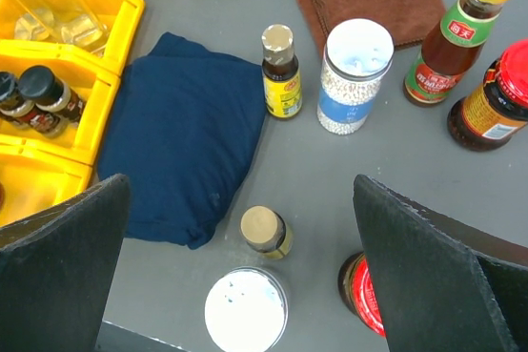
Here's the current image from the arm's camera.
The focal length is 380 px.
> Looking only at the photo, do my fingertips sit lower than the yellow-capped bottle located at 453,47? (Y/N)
Y.
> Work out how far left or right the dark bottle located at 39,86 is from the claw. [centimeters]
Left: 22.1cm.
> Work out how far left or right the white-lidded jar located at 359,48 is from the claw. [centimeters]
Right: 9.7cm.
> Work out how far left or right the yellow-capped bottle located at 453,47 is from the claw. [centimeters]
Right: 18.9cm.
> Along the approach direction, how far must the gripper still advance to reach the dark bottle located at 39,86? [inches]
8.3in.
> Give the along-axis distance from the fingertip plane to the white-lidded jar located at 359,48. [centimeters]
17.8cm.
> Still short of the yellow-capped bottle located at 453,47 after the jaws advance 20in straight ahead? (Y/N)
N.
